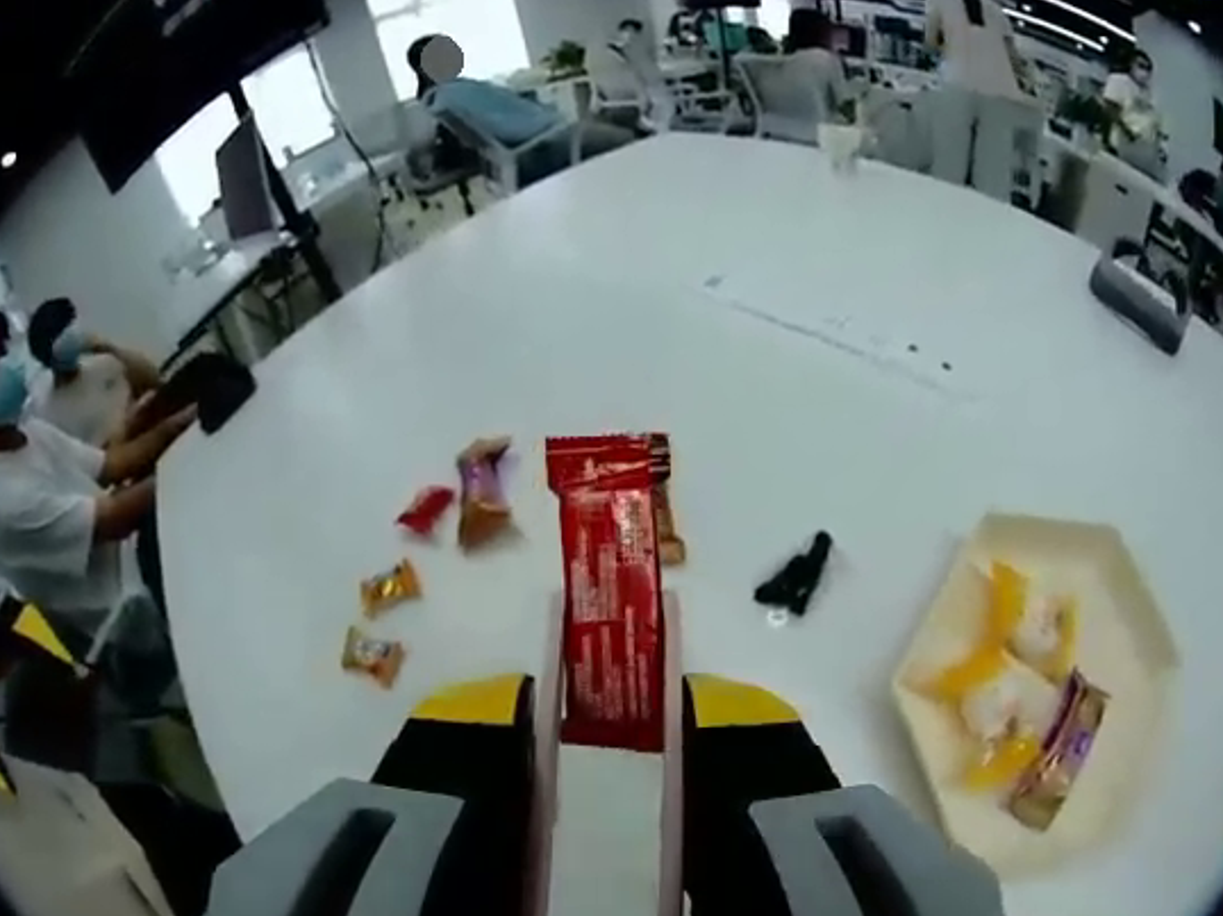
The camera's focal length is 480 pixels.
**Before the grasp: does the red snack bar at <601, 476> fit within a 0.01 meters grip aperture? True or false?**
False

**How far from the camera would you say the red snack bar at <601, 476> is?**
Approximately 13.8 centimeters.

